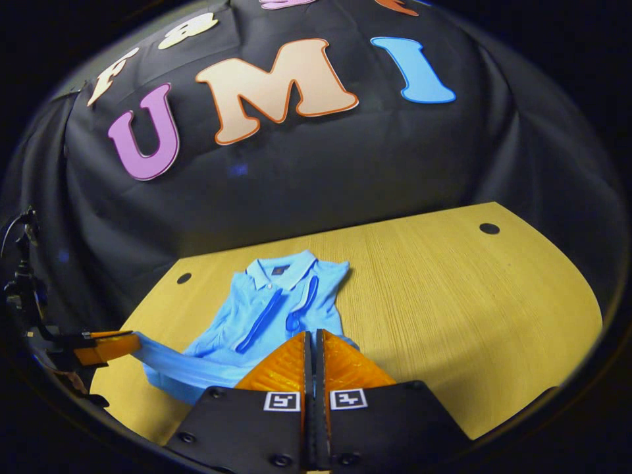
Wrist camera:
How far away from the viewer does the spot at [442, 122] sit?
38.9 centimeters
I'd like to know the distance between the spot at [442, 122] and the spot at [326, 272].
51.0 centimeters
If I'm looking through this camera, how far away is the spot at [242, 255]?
55.5 centimeters
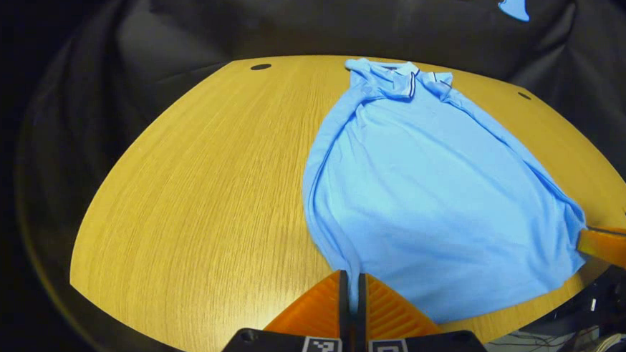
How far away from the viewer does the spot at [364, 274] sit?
12.8 centimeters
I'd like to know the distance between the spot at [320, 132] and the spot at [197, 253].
19.0 centimeters
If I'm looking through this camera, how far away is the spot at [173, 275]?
14.2 centimeters
